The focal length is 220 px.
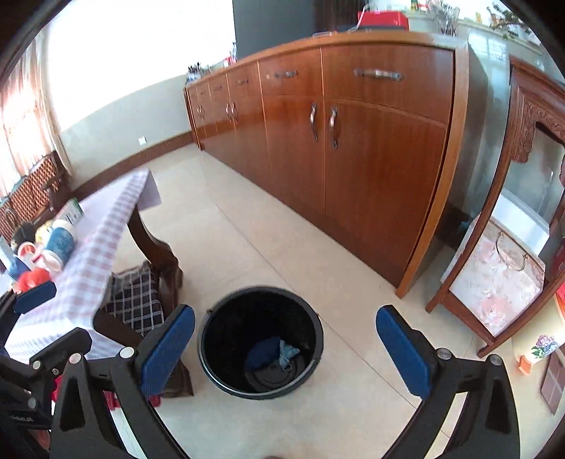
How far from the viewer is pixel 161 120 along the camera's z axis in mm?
2039

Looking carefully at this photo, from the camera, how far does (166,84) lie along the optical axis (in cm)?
179.2

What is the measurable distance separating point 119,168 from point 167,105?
3.253 feet

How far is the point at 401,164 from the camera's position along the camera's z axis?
0.457 m

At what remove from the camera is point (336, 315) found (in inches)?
25.71

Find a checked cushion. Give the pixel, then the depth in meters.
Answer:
(136, 300), 0.589 meters

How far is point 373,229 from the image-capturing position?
65.7 cm

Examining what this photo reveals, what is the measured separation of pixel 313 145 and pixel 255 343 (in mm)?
668

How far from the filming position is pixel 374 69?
0.361 meters

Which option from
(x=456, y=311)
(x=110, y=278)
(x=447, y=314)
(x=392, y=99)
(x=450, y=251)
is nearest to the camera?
(x=392, y=99)

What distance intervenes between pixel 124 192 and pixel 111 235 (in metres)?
0.180

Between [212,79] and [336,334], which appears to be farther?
[212,79]

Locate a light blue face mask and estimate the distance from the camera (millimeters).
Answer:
(287, 352), 548 millimeters

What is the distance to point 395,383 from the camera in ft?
1.502

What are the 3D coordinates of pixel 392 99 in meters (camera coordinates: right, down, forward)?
(0.252, -0.338, 0.376)

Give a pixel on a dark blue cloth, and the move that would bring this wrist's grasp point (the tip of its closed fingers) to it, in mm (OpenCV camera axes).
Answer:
(263, 351), offset (-60, 268, 427)

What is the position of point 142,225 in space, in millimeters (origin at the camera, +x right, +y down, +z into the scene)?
(-460, -59, 592)

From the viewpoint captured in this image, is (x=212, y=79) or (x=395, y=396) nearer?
(x=395, y=396)

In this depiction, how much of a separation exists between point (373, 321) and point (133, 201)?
77.6 cm

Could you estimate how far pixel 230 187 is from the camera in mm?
1345
